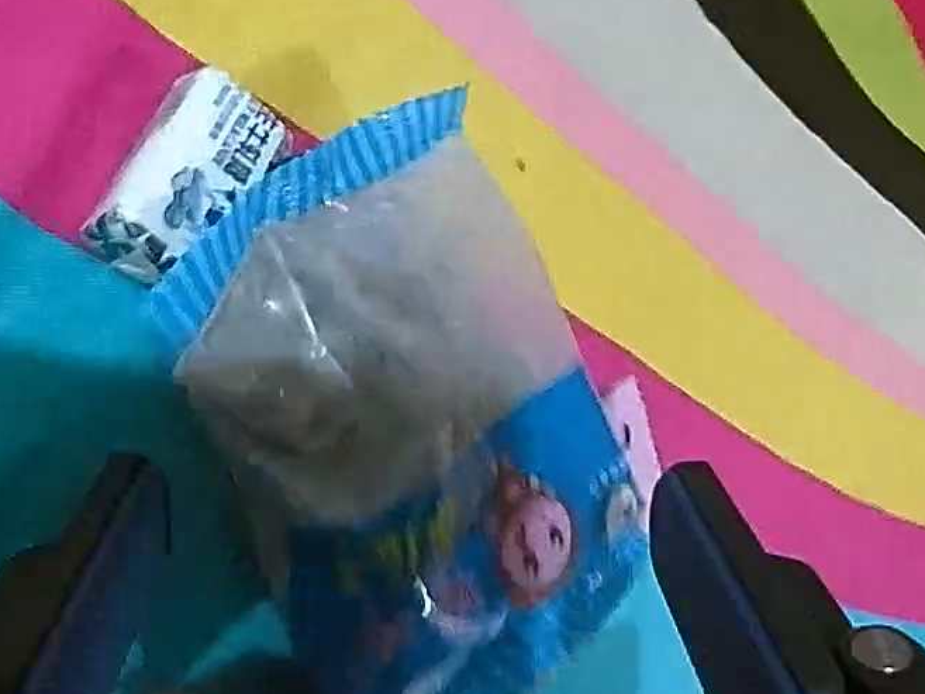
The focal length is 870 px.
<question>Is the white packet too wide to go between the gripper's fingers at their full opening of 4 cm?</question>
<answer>Nope.</answer>
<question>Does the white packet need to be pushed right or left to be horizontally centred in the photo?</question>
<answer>Right.</answer>
